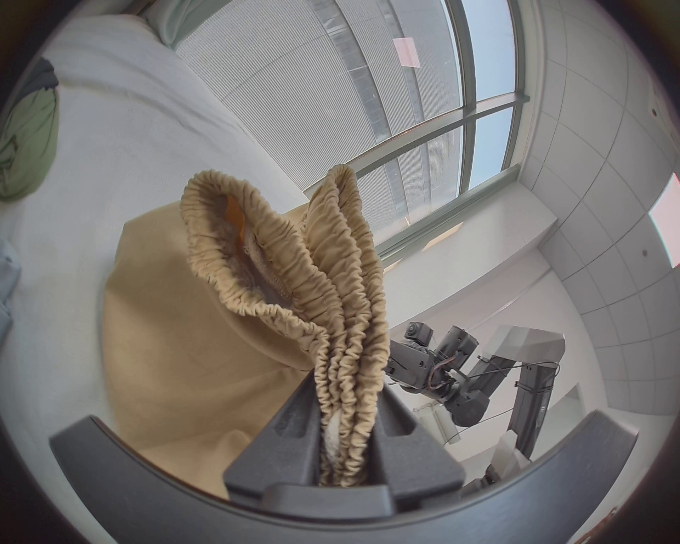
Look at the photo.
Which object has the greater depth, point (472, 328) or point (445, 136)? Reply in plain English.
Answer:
Comparing point (445, 136) and point (472, 328), the more distant object is point (472, 328).
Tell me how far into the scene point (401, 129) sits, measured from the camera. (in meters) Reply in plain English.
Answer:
Measured from the camera, point (401, 129) is 1.15 metres away.
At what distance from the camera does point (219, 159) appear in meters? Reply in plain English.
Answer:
Relative to the camera, point (219, 159) sits at a depth of 0.36 metres.
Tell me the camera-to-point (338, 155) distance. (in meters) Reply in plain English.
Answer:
The camera sees point (338, 155) at a depth of 1.20 metres.
